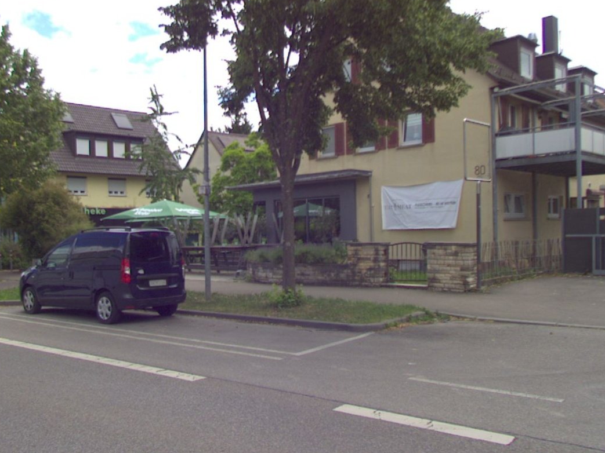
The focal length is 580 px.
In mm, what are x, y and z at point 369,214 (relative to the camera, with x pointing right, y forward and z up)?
(2639, 23989, 451)

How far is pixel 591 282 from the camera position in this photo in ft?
50.9

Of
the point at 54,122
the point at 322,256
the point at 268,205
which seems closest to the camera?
the point at 322,256

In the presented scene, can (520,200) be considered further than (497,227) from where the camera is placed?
Yes

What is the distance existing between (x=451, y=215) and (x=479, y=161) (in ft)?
6.69

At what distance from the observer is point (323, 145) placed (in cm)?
1449

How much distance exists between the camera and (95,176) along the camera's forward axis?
4038cm

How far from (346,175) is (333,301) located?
11.9m

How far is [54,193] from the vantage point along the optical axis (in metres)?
25.2

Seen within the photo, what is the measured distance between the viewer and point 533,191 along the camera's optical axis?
2338cm

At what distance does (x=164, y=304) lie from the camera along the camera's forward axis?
10848 mm

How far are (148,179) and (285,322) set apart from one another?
1201 inches

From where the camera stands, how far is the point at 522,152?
20231mm

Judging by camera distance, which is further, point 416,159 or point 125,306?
point 416,159

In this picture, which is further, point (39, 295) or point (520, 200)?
point (520, 200)

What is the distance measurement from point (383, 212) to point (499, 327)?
13.2 metres

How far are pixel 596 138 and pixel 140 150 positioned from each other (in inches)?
1025

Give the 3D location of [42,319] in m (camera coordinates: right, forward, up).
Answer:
(-5.46, 11.52, -1.90)

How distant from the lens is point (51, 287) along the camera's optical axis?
11525 millimetres

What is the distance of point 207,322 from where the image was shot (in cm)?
1077

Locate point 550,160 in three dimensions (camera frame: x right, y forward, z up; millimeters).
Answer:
(7738, 19636, 2020)

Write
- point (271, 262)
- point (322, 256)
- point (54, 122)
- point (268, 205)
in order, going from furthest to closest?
point (268, 205) → point (54, 122) → point (271, 262) → point (322, 256)

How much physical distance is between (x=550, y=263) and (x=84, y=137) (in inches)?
1287
